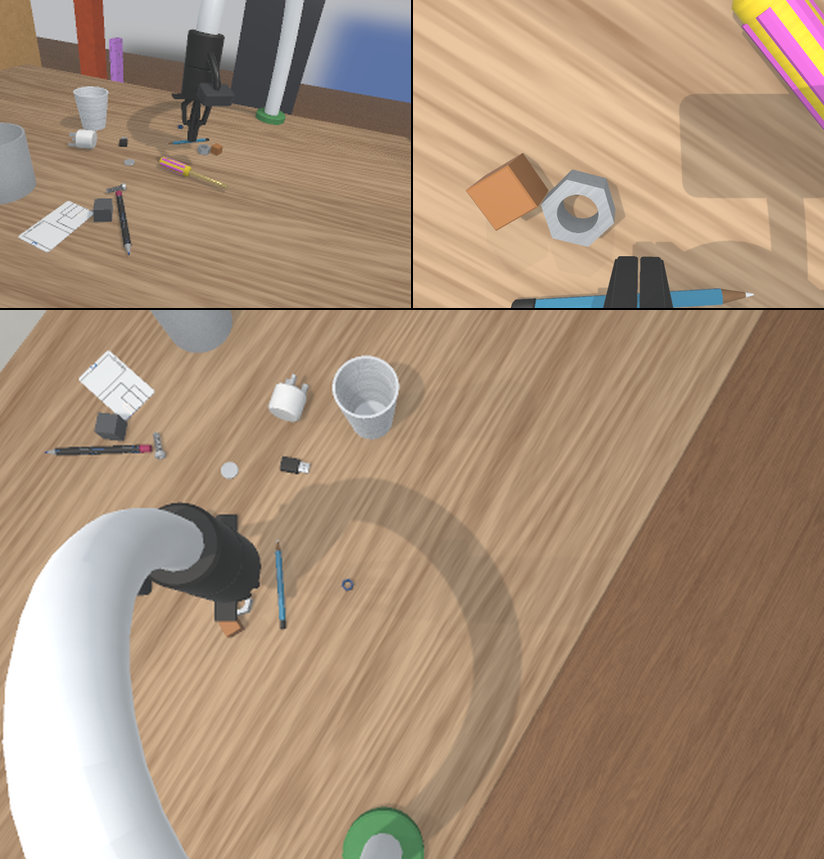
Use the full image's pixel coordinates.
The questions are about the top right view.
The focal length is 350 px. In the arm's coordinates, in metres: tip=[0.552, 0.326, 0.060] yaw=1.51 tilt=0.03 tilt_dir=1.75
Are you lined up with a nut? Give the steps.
Nut: at (574, 225)
Spot straight below the gripper: (638, 243)
Offset right in the image ≈ -0.027 m
Offset up in the image ≈ 0.012 m
Image right, in the arm's axes = (cos(yaw), sin(yaw)) = (cos(1.51), sin(1.51)) = (0.061, 0.998)
Image up, in the arm's axes = (-sin(yaw), cos(yaw)) = (-0.998, 0.061)
Move = offset right * image right + offset up * image up = -0.027 * (0.061, 0.998) + 0.012 * (-0.998, 0.061) = (-0.014, -0.026) m
Target = tip + move = (0.552, 0.326) + (-0.014, -0.026) = (0.538, 0.300) m
Distance to move = sqrt((-0.014)^2 + (-0.026)^2) = 0.030 m
Lined up (within 0.02 m)? 0.030 >= 0.02, so no
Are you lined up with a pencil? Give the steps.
Pencil: at (598, 300)
Spot straight below the gripper: (638, 243)
Offset right in the image ≈ -0.017 m
Offset up in the image ≈ -0.025 m
Image right, in the arm's axes = (cos(yaw), sin(yaw)) = (cos(1.51), sin(1.51)) = (0.061, 0.998)
Image up, in the arm's axes = (-sin(yaw), cos(yaw)) = (-0.998, 0.061)
Move = offset right * image right + offset up * image up = -0.017 * (0.061, 0.998) + (-0.025) * (-0.998, 0.061) = (0.024, -0.018) m
Target = tip + move = (0.552, 0.326) + (0.024, -0.018) = (0.576, 0.308) m
Distance to move = sqrt(0.024^2 + (-0.018)^2) = 0.030 m
Lined up (within 0.02 m)? 0.030 >= 0.02, so no
